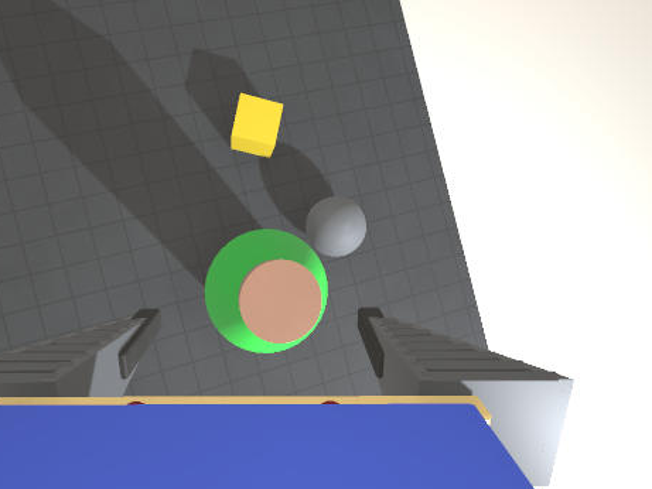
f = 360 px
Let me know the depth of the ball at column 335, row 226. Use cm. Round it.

~24 centimeters

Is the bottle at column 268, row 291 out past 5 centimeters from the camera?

Yes

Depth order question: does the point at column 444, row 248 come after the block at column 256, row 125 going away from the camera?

Yes

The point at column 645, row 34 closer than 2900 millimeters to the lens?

Yes

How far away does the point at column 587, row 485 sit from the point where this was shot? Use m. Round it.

~1.14 meters

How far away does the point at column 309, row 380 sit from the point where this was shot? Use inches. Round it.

~11 inches

